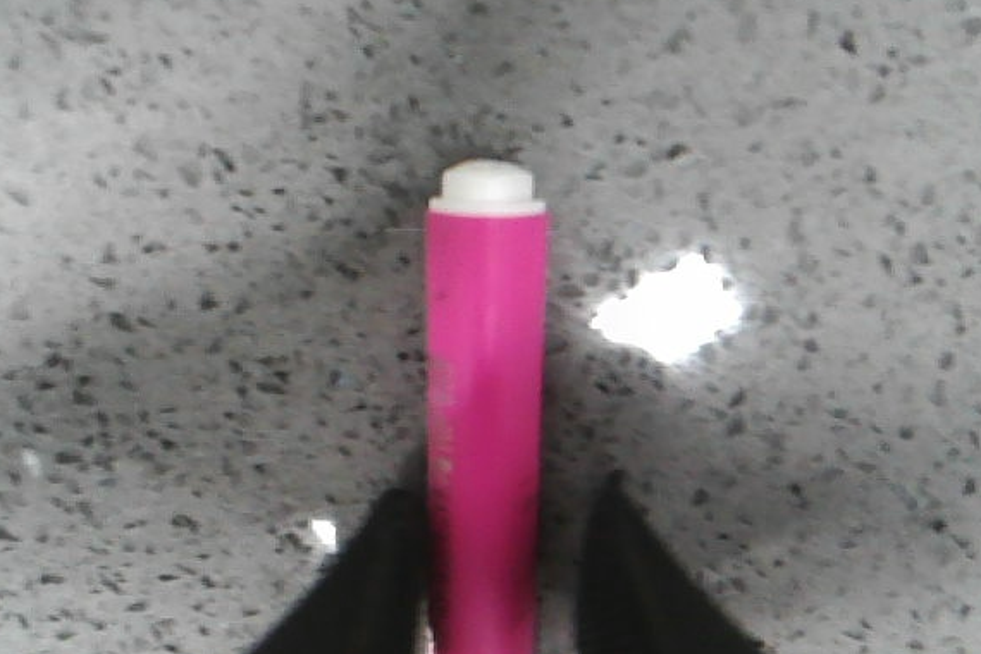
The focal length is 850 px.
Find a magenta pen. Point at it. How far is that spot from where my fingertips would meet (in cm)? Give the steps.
Where the fingertips would meet: at (502, 553), depth ≈ 11.6 cm
Magenta pen: at (487, 217), depth ≈ 9.7 cm
Ahead = object depth - fingertip depth = 9.7 - 11.6 = -1.9 cm
Right of the fingertips ≈ -0.2 cm
Down from the fingertips ≈ -4.4 cm
Straight-line distance = sqrt(ahead^2 + right^2 + down^2) = sqrt((-1.9)^2 + (-0.2)^2 + (-4.4)^2) = 4.8 cm
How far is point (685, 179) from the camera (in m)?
0.12
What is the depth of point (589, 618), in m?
0.10
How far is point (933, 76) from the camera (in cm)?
11.6
